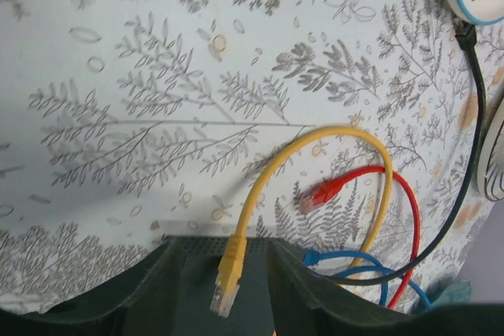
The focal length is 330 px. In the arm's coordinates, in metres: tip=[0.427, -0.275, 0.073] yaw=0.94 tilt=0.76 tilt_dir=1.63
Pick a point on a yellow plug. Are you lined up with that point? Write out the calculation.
Yellow plug: pixel (229, 267)
Spot straight below the gripper: (170, 208)
Gap right in the image: about 0.012 m
Gap up in the image: about -0.023 m
Image right, in the arm's axes = (cos(yaw), sin(yaw)) = (cos(0.94), sin(0.94)) = (0.590, 0.808)
Image up, in the arm's axes = (-sin(yaw), cos(yaw)) = (-0.808, 0.590)
Move = gap right * image right + gap up * image up = 0.012 * (0.590, 0.808) + (-0.023) * (-0.808, 0.590) = (0.026, -0.004) m
Goal = tip + move = (0.427, -0.275) + (0.026, -0.004) = (0.453, -0.279) m
Length of the move = sqrt(0.026^2 + (-0.004)^2) = 0.026 m
Lined up (within 0.02 m)? 0.026 >= 0.02, so no
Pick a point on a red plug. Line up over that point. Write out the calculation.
Red plug: pixel (324, 193)
Spot straight below the gripper: (170, 208)
Gap right in the image: about 0.116 m
Gap up in the image: about -0.013 m (measured parallel to the ground, though from here the point appears above the landing spot)
Image right, in the arm's axes = (cos(yaw), sin(yaw)) = (cos(0.94), sin(0.94)) = (0.590, 0.808)
Image up, in the arm's axes = (-sin(yaw), cos(yaw)) = (-0.808, 0.590)
Move = gap right * image right + gap up * image up = 0.116 * (0.590, 0.808) + (-0.013) * (-0.808, 0.590) = (0.079, 0.086) m
Goal = tip + move = (0.427, -0.275) + (0.079, 0.086) = (0.506, -0.189) m
Length of the move = sqrt(0.079^2 + 0.086^2) = 0.117 m
Lined up already (within 0.02 m)? 0.117 >= 0.02, so no
